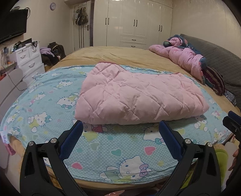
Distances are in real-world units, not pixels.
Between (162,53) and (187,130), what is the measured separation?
56.71 inches

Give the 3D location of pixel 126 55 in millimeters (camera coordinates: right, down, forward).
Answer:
(74, -523, 1106)

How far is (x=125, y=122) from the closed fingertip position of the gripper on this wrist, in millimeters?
139

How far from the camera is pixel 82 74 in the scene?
54.0 centimetres

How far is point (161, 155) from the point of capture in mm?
212

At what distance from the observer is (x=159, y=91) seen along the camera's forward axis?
0.301 metres

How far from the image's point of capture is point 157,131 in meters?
0.281

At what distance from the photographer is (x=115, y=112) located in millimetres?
249

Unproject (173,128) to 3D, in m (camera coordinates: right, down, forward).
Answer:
(0.195, 0.120, 0.288)

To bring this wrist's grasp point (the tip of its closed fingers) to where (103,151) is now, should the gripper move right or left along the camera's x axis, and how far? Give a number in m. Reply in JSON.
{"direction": "left", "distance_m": 0.047}

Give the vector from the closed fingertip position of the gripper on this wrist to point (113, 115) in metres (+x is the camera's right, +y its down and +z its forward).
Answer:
(-0.020, 0.018, 0.120)

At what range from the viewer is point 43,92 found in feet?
1.269

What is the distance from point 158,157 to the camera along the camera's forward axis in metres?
0.208

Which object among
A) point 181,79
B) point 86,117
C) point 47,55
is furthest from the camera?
point 47,55

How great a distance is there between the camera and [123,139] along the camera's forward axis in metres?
0.256

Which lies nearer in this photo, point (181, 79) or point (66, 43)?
point (181, 79)

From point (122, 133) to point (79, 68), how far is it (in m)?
0.601

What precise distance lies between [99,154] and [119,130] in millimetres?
97

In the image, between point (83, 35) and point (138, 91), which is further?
point (83, 35)

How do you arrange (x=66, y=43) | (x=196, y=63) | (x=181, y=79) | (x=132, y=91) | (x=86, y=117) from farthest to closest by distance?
1. (x=66, y=43)
2. (x=196, y=63)
3. (x=181, y=79)
4. (x=132, y=91)
5. (x=86, y=117)

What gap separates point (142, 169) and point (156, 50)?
5.697 feet

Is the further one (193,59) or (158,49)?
(158,49)

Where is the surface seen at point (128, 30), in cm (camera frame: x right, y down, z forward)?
(24.2, -185.4, 215.5)

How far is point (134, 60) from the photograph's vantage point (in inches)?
36.29

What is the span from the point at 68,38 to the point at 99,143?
350.3 cm

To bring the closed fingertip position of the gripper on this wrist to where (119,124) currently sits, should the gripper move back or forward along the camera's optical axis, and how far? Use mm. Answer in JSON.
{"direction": "forward", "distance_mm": 141}

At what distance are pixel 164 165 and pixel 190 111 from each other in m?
0.220
